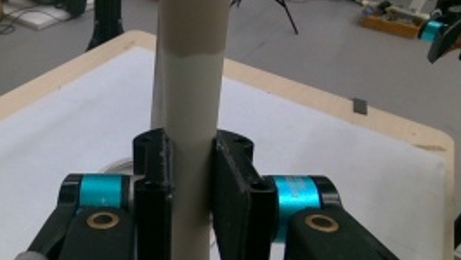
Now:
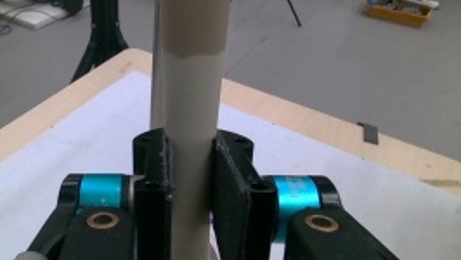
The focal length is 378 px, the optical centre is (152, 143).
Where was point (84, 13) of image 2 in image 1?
[86, 15]
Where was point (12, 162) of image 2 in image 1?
[23, 115]
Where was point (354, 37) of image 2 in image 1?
[349, 45]
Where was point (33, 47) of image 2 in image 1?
[36, 46]
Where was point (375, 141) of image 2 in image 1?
[363, 112]
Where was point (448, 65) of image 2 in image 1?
[440, 73]
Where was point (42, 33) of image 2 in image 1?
[45, 33]
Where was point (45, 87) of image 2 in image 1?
hidden
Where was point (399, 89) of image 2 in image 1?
[392, 94]
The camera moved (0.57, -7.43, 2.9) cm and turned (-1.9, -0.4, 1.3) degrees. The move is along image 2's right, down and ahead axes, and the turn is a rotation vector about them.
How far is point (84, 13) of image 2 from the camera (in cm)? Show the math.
In image 1: (86, 15)
Lens distortion: small
Without the rotation = (86, 15) rotated by (1.9, 0.4, -1.3) degrees = (85, 3)
Parallax in y = 3 - 13 = -10 px
Pixels from centre = 3 - 143 = -140 px
Depth = (focal length * move down - pixels from centre * move ahead) / parallax = (378 * (-7.43) - (-140) * 2.9) / (-10) = (-2808.54 - (-406)) / (-10) = -2402.54 / (-10) = 240.3 cm
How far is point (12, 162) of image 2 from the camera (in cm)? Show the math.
In image 1: (23, 115)
Lens distortion: small
Without the rotation = (23, 115) rotated by (1.9, 0.4, -1.3) degrees = (25, 105)
Parallax in y = 105 - 162 = -57 px
Pixels from centre = 105 - 143 = -38 px
Depth = (focal length * move down - pixels from centre * move ahead) / parallax = (378 * (-7.43) - (-38) * 2.9) / (-57) = (-2808.54 - (-110.2)) / (-57) = -2698.34 / (-57) = 47.3 cm
